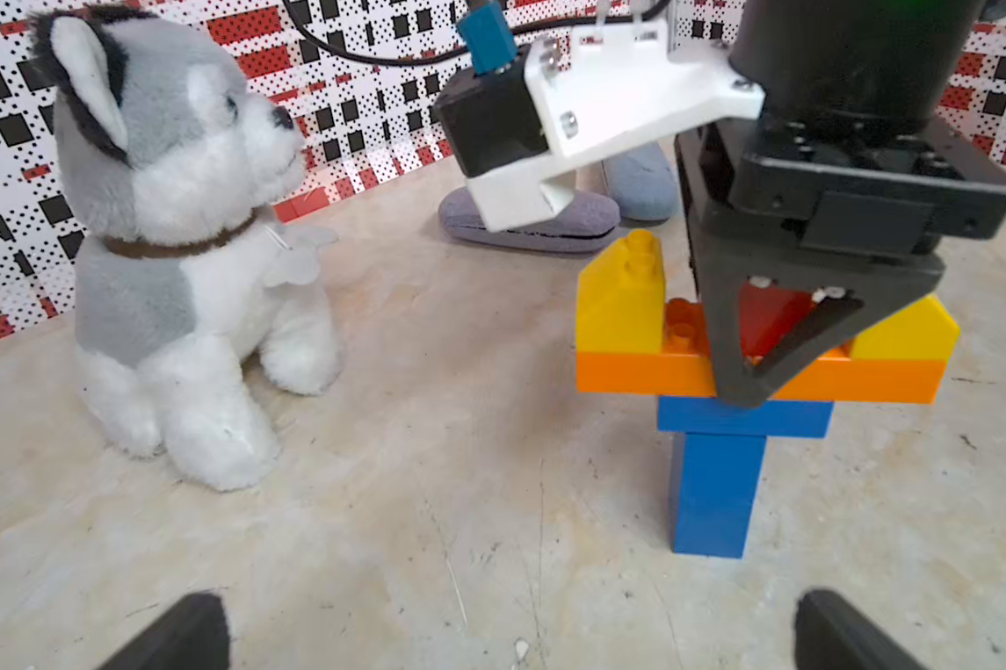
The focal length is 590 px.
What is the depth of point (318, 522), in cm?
31.4
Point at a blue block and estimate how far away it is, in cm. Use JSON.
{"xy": [796, 419], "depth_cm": 22.6}
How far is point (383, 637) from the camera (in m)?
0.263
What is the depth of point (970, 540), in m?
0.275
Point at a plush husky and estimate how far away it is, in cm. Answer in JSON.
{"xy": [175, 148], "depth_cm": 27.7}
